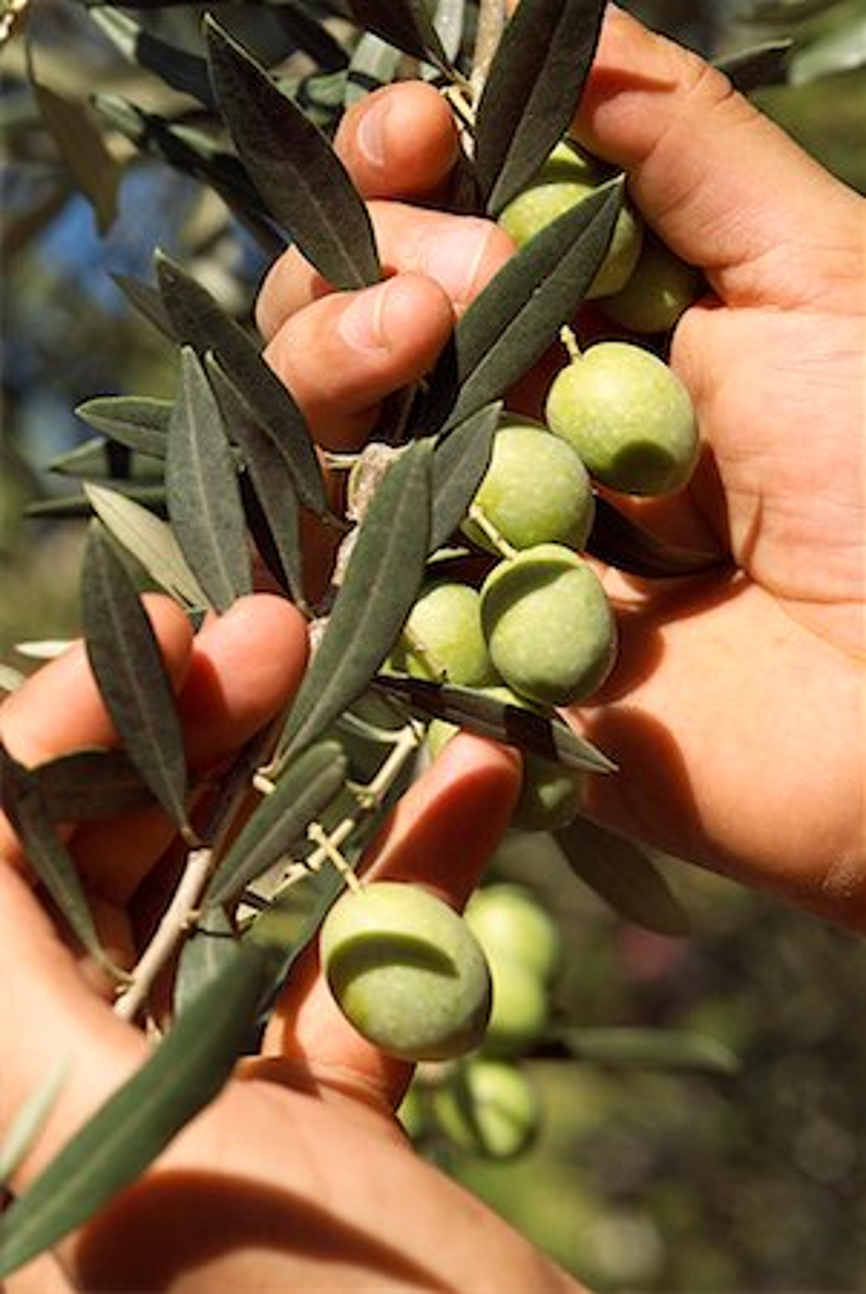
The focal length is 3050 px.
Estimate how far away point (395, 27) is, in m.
0.469
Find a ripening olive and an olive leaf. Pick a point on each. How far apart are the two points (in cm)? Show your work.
Ripening olive: at (407, 970), depth ≈ 39.2 cm
Olive leaf: at (366, 599), depth ≈ 39.3 cm
Gap across the image ≈ 4.8 cm
Depth gap = 39.3 - 39.2 = 0.1 cm
Distance = sqrt(gap across the image^2 + depth gap^2) = sqrt(4.8^2 + 0.1^2) = 4.8 cm
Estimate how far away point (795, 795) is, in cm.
51.6
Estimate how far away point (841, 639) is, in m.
0.524
